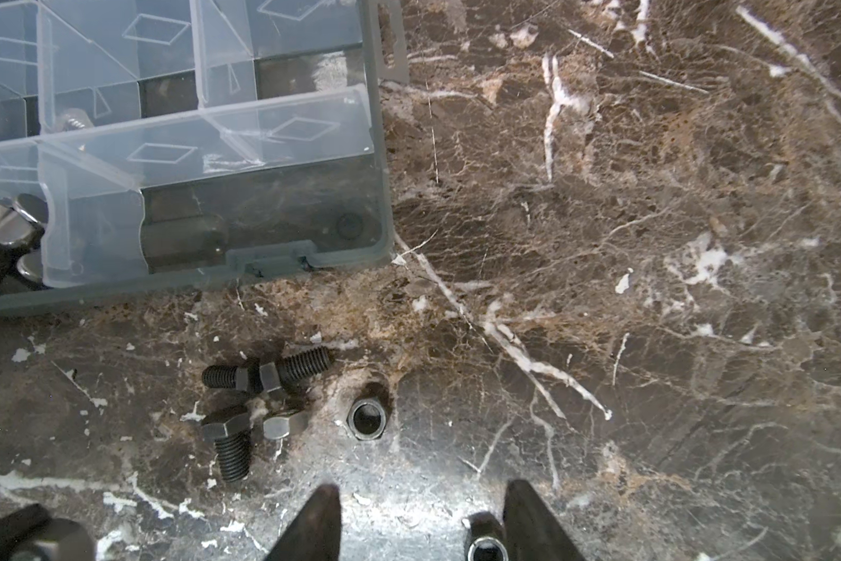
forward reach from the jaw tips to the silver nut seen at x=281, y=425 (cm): 7.0
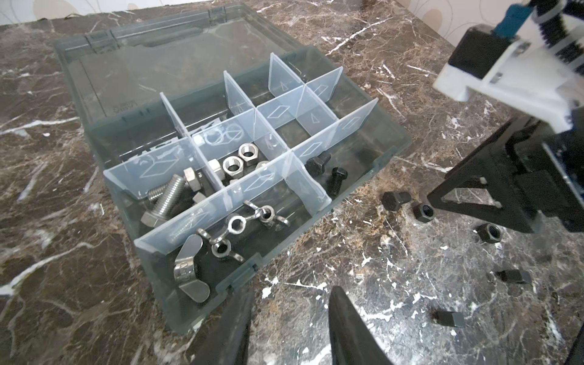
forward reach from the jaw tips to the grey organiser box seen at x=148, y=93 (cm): 23.9
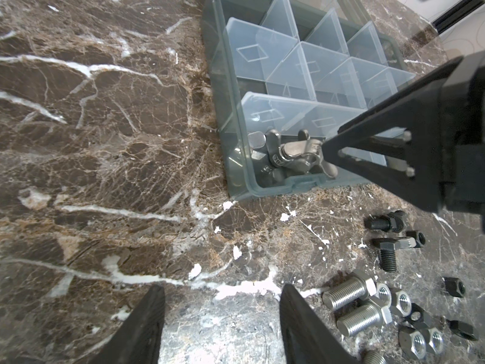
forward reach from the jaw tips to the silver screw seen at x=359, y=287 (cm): 7.0
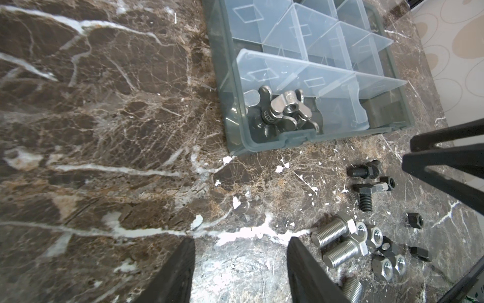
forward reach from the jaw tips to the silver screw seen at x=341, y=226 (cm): 7.3
